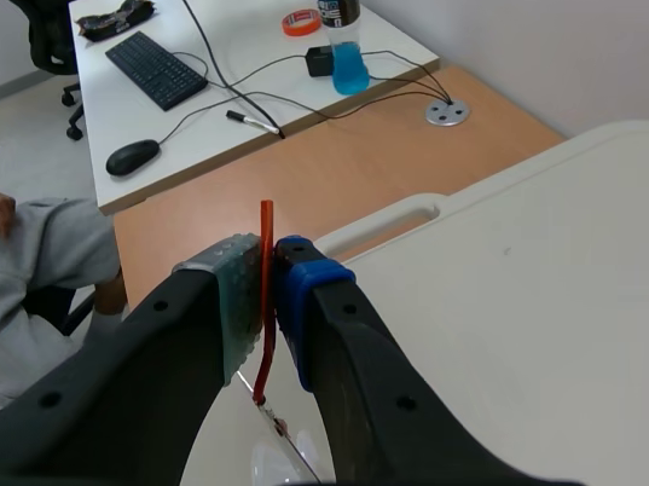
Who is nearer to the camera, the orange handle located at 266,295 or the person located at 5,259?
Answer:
the orange handle
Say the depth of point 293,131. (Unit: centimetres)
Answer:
approx. 88.4 cm
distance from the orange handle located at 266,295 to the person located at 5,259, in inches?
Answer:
approx. 45.0 in
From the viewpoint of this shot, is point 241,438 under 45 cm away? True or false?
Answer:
true
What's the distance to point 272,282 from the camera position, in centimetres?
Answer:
approx. 12.6 cm
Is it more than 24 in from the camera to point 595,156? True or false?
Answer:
false
